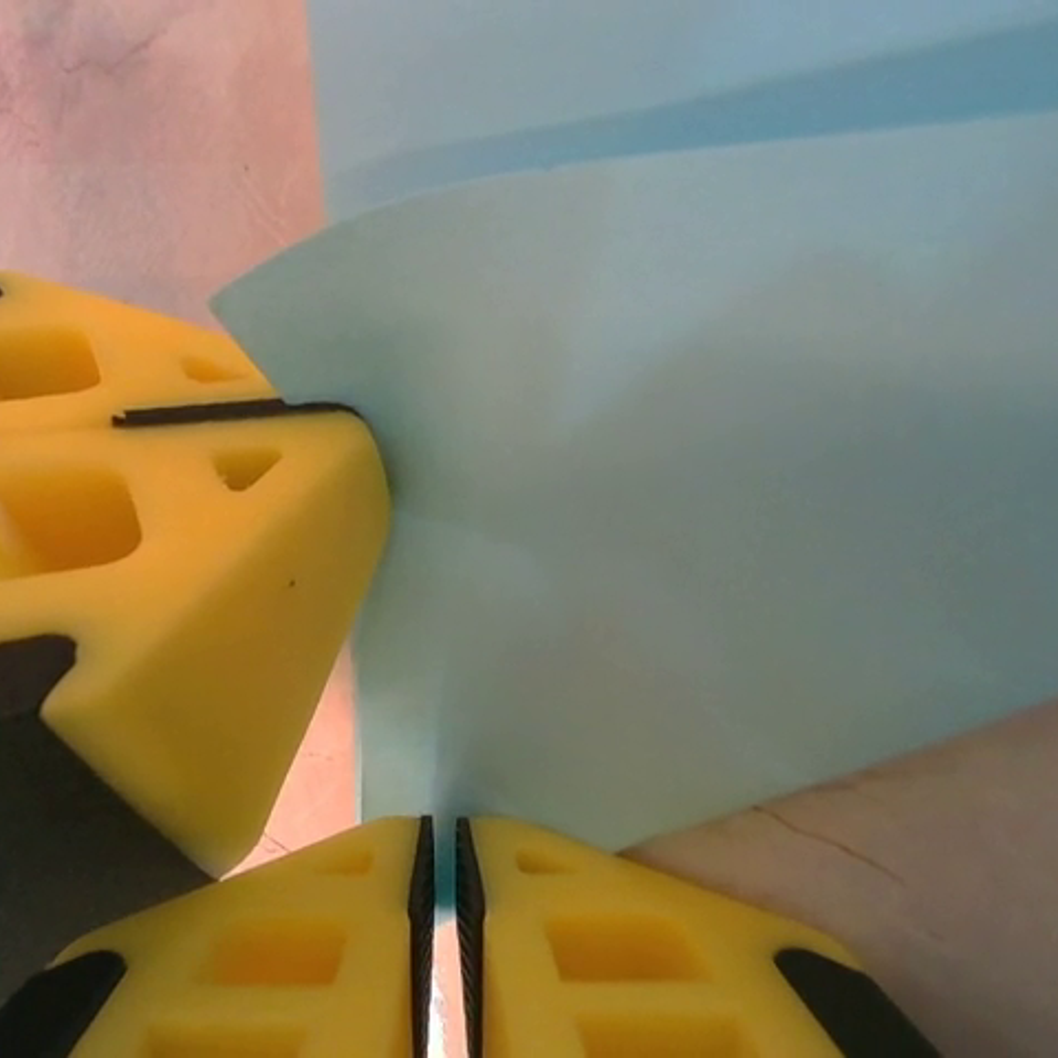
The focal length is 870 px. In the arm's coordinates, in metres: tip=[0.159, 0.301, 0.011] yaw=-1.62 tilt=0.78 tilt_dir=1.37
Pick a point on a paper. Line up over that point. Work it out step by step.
Paper: at (763, 435)
Going straight down, the gripper lands at: (463, 846)
Error right in the picture: about 0.029 m
Error up in the picture: about 0.050 m
Picture right, in the arm's axes = (cos(yaw), sin(yaw)) = (cos(-1.62), sin(-1.62)) = (-0.049, -0.999)
Picture up, in the arm's axes = (-sin(yaw), cos(yaw)) = (0.999, -0.049)
Move = error right * picture right + error up * picture up = 0.029 * (-0.049, -0.999) + 0.050 * (0.999, -0.049) = (0.049, -0.031) m
New position = tip + move = (0.159, 0.301) + (0.049, -0.031) = (0.208, 0.270) m
Length of the move = sqrt(0.049^2 + (-0.031)^2) = 0.058 m
Lined up before the move (within 0.02 m)? 0.058 >= 0.02, so no
